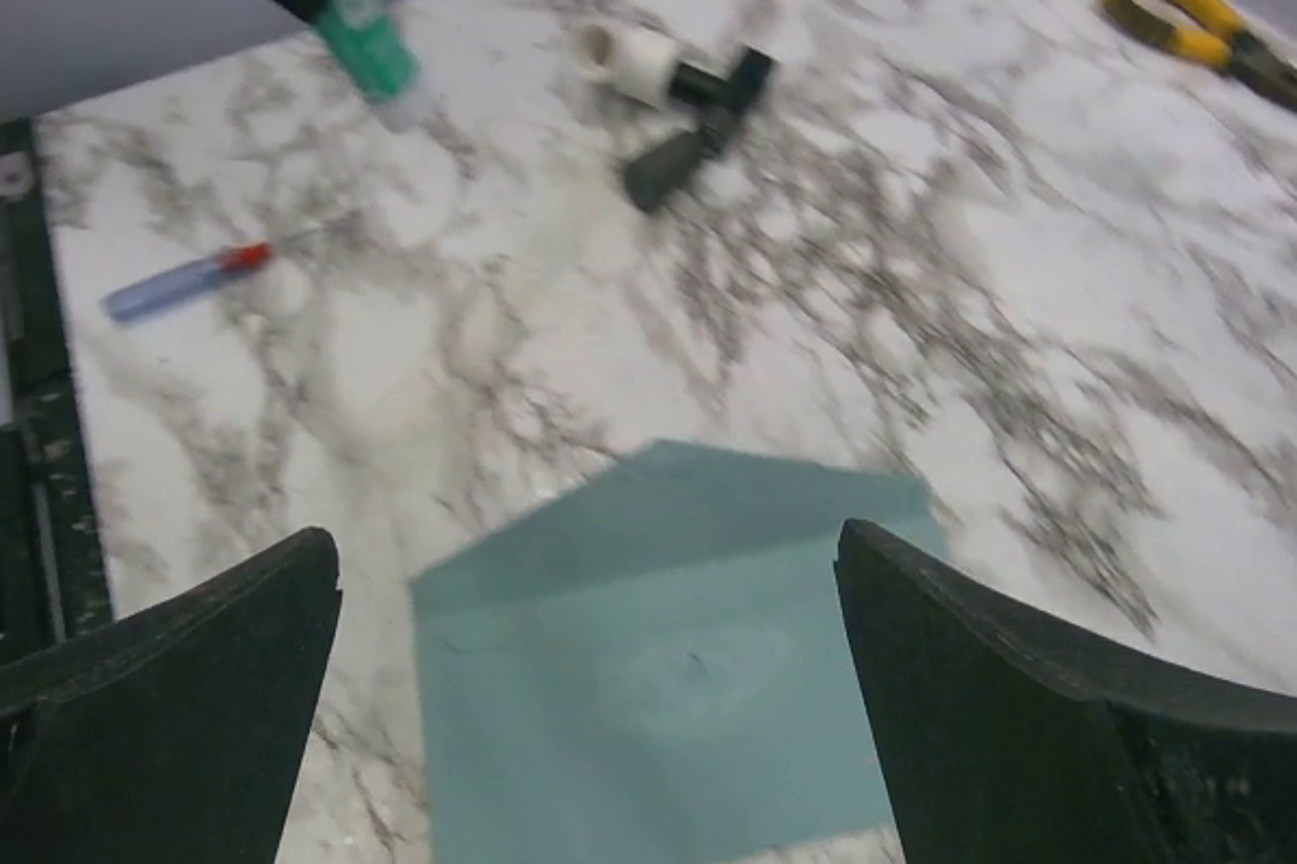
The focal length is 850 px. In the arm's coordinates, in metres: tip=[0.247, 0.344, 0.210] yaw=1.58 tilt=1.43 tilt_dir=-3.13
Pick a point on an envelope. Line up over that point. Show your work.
Envelope: at (644, 711)
Going straight down, the gripper lands at: (621, 767)
Offset right in the picture ≈ 0.009 m
Offset up in the picture ≈ 0.021 m
Picture right, in the arm's axes = (cos(yaw), sin(yaw)) = (cos(1.58), sin(1.58)) = (-0.009, 1.000)
Picture up, in the arm's axes = (-sin(yaw), cos(yaw)) = (-1.000, -0.009)
Move = offset right · picture right + offset up · picture up = 0.009 · (-0.009, 1.000) + 0.021 · (-1.000, -0.009) = (-0.021, 0.009) m
Goal = tip + move = (0.247, 0.344) + (-0.021, 0.009) = (0.226, 0.353) m
Length of the move = √((-0.021)² + 0.009²) = 0.023 m
Lined up to begin with (within 0.02 m)? 0.023 ≥ 0.02, so no
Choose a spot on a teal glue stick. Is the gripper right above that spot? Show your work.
Teal glue stick: at (356, 27)
Going straight down, the gripper lands at: (621, 767)
Offset right in the picture ≈ -0.062 m
Offset up in the picture ≈ 0.148 m
Picture right, in the arm's axes = (cos(yaw), sin(yaw)) = (cos(1.58), sin(1.58)) = (-0.009, 1.000)
Picture up, in the arm's axes = (-sin(yaw), cos(yaw)) = (-1.000, -0.009)
Move = offset right · picture right + offset up · picture up = -0.062 · (-0.009, 1.000) + 0.148 · (-1.000, -0.009) = (-0.147, -0.063) m
Goal = tip + move = (0.247, 0.344) + (-0.147, -0.063) = (0.100, 0.281) m
Length of the move = √((-0.147)² + (-0.063)²) = 0.160 m
Lined up (within 0.02 m)? 0.160 ≥ 0.02, so no
